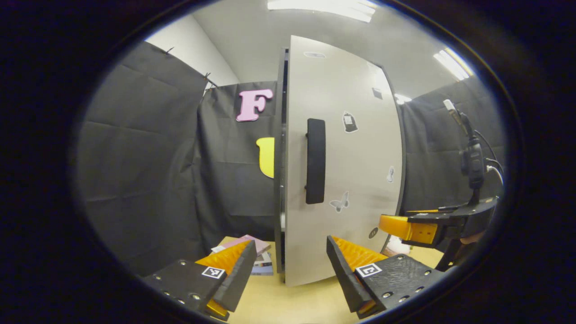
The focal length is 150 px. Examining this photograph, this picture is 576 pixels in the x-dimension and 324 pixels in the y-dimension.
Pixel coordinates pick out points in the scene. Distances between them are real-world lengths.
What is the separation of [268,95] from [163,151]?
59.4 cm

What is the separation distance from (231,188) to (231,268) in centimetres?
55.2

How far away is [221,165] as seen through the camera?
1.943 feet

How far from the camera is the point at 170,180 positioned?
1.426 feet

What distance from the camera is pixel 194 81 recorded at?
54.3 cm

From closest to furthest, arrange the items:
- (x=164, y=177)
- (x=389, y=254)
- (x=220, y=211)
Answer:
(x=389, y=254) < (x=164, y=177) < (x=220, y=211)

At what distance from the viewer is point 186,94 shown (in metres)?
0.504

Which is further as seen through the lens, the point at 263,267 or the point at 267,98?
the point at 267,98

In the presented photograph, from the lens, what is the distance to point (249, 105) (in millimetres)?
665

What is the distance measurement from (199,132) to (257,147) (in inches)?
12.43

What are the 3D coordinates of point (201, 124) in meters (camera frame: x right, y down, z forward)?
(-0.424, -0.223, 0.599)

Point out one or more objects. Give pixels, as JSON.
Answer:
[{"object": "handle", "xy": [315, 160]}, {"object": "cabinet door", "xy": [342, 171]}]

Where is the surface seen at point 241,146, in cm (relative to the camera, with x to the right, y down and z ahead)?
(-20.7, -9.5, 62.2)

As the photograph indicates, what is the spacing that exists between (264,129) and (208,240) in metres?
0.680

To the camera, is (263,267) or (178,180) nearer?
(263,267)

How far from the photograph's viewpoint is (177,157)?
48.4 centimetres

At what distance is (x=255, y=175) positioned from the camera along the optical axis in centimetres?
60.5

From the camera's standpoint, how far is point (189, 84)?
50.9 centimetres
